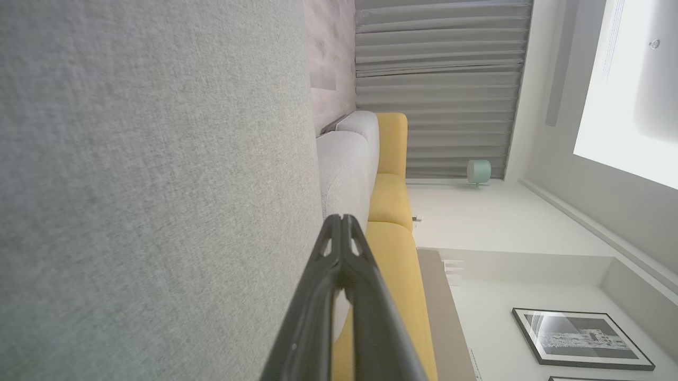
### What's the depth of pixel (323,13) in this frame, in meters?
1.760

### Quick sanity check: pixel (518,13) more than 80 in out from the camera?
Yes

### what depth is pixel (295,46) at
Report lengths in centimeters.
28.8

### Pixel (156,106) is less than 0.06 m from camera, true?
No

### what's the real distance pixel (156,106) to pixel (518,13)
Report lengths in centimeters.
404.6

